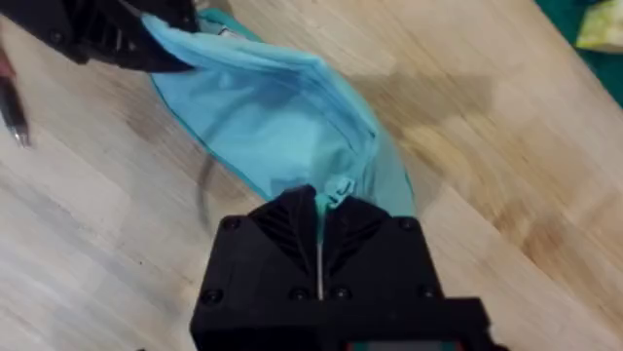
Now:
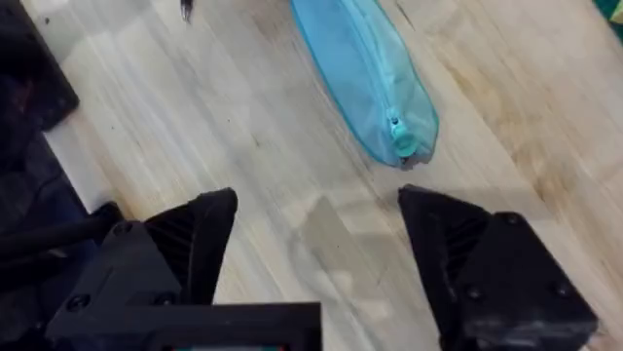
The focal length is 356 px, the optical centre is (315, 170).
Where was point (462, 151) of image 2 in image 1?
[439, 231]
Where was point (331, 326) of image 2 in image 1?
out of view
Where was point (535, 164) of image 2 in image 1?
[519, 225]
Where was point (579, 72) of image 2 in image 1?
[550, 114]
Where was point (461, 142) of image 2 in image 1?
[436, 221]
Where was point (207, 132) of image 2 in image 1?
[116, 282]
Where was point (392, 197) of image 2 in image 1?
hidden
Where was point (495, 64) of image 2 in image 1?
[457, 123]
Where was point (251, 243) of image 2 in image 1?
out of view
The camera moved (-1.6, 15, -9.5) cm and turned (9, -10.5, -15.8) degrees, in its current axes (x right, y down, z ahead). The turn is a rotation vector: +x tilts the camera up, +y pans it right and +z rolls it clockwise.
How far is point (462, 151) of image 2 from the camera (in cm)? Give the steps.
Same point in image 1: (439, 231)
Lens distortion: small
Without the rotation = (439, 231) rotated by (-9, 10.5, 15.8) degrees = (493, 344)
Parallax in y = 344 - 151 = 193 px
Pixels from centre = 344 - 170 = 174 px
Depth = (focal length * move down - pixels from centre * move ahead) / parallax = (356 * 15 - 174 * (-9.5)) / 193 = (5340 - (-1653)) / 193 = 6993 / 193 = 36.2 cm
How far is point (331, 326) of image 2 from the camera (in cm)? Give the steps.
Same point in image 1: out of view, so can't triangulate
Depth by eye ~ 39.2 cm
